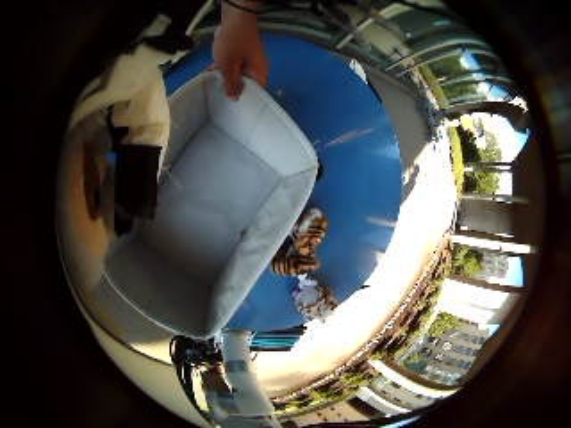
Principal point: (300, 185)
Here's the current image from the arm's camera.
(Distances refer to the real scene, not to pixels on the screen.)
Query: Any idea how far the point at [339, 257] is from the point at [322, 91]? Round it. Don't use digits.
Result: fifty-four centimetres
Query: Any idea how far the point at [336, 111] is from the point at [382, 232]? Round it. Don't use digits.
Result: fifty-one centimetres
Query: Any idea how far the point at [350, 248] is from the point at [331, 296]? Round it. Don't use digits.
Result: seventeen centimetres
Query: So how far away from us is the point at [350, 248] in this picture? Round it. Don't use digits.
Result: forty-three centimetres
